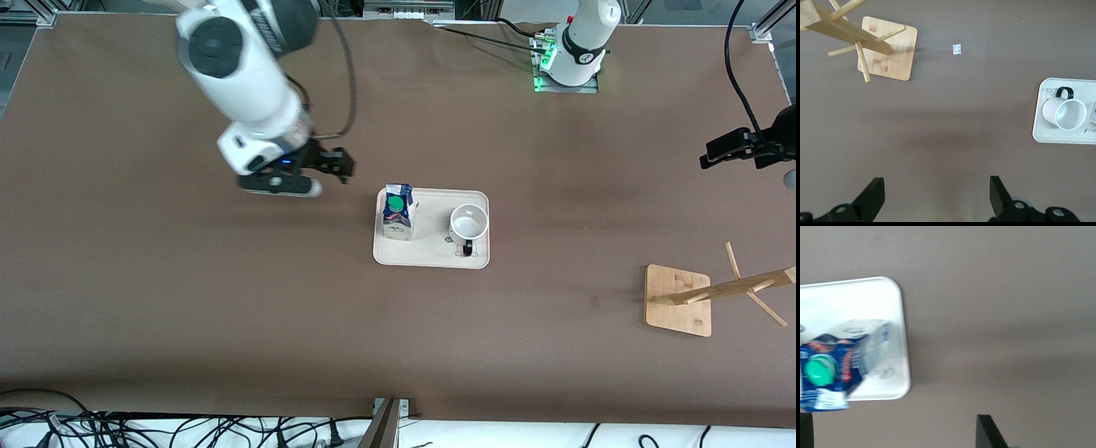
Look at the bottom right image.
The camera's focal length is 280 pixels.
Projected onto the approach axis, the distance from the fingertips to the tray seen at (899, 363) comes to 0.33 metres.
